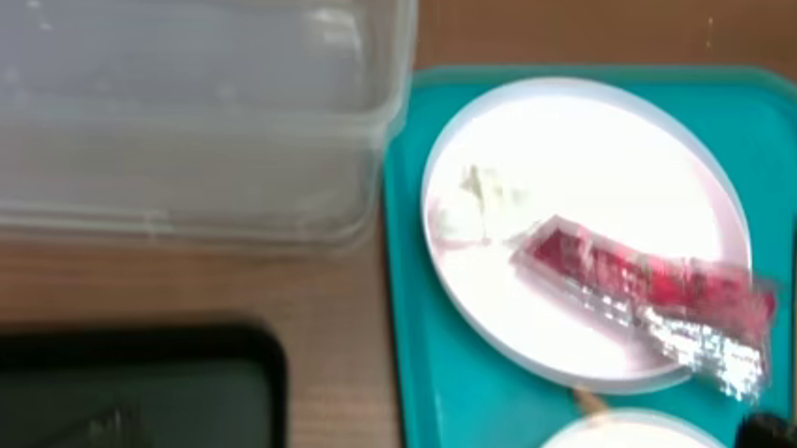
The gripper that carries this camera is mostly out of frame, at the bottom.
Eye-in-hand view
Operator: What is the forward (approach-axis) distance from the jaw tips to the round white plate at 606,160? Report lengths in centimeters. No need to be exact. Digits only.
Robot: 28
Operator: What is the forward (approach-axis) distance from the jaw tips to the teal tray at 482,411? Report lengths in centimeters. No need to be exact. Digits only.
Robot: 15
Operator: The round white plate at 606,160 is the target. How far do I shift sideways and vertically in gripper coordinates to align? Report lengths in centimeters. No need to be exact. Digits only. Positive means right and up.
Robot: +10, -6
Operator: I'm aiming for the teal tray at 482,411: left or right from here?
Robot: right
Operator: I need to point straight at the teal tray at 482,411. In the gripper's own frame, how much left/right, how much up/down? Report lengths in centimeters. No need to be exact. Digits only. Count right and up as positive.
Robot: +2, -14
